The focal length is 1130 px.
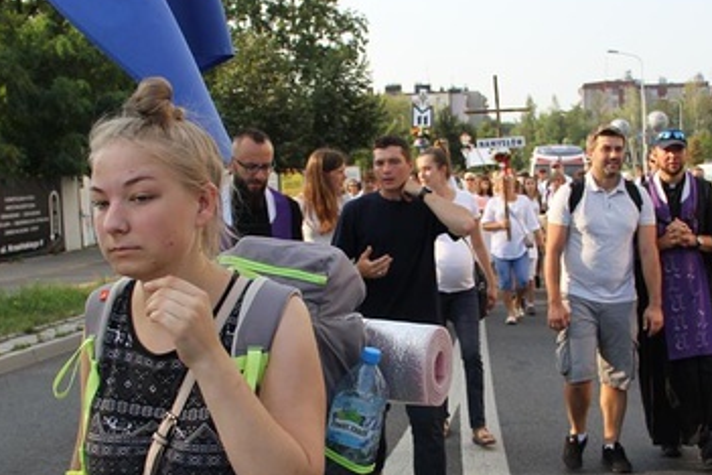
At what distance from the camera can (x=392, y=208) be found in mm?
5624

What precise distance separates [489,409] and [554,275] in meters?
2.18

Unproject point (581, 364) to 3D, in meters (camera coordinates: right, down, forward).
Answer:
(1.26, 0.71, 6.24)

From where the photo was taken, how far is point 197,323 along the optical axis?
1.67 m

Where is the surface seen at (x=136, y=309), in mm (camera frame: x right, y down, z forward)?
(-383, 127, 1983)

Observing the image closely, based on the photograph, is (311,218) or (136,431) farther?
(311,218)

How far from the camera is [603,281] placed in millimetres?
6279

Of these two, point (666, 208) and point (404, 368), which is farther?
point (666, 208)

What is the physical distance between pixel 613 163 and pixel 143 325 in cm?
459

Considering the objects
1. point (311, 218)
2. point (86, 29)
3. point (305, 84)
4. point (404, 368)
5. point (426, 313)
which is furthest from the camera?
point (305, 84)

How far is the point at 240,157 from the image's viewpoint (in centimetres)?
583

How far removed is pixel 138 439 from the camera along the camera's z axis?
1880 millimetres

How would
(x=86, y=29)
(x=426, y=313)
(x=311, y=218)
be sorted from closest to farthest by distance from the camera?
(x=86, y=29)
(x=426, y=313)
(x=311, y=218)

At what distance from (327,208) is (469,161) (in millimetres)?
18465

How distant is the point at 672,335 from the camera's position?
629 cm

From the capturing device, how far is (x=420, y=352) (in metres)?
2.16

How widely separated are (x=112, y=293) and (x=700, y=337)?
15.8ft

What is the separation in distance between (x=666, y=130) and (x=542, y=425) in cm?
224

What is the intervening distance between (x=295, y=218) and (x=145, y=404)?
14.2 feet

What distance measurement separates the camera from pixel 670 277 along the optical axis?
6.37 meters

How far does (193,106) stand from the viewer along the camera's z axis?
2721mm

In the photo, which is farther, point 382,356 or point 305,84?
point 305,84

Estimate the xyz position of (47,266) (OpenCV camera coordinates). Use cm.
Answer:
(-711, 69, 2631)
